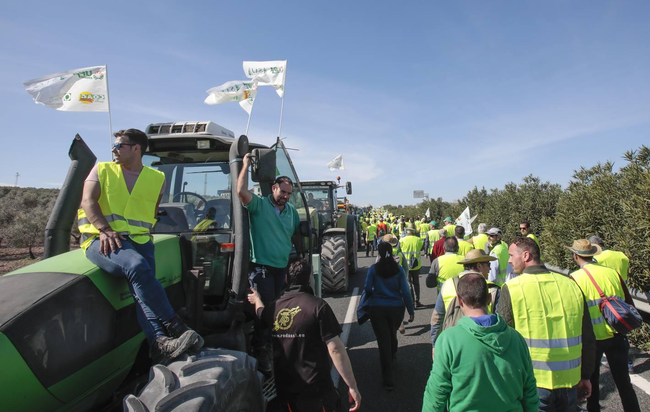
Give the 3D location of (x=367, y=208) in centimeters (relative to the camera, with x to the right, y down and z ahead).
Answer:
(661, 47, 5838)

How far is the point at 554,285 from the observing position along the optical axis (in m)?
2.72

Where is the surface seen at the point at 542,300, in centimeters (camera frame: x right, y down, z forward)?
(156, 68, 267)

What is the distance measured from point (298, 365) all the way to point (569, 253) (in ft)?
26.3

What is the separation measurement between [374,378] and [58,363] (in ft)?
11.9

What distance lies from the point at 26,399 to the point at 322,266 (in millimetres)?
7098

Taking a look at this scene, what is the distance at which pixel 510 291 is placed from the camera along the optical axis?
9.05ft

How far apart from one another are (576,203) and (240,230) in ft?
26.8

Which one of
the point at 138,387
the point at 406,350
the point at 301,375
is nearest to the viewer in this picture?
the point at 138,387

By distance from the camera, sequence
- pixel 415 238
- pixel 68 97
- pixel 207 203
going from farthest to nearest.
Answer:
pixel 415 238
pixel 68 97
pixel 207 203

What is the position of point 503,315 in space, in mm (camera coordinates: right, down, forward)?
(1323, 812, 2754)

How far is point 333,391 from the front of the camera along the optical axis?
106 inches

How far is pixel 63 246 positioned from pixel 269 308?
1401 millimetres

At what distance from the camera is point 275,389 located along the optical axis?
304 cm

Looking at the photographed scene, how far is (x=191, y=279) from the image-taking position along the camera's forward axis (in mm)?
2746

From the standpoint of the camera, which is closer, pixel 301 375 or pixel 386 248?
pixel 301 375

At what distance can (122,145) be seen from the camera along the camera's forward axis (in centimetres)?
233

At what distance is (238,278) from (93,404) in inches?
45.1

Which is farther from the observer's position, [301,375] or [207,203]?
[207,203]

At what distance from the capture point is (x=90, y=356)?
75.4 inches

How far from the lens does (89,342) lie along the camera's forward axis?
6.26ft

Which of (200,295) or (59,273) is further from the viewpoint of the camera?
(200,295)

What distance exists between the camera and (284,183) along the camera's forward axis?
3594mm
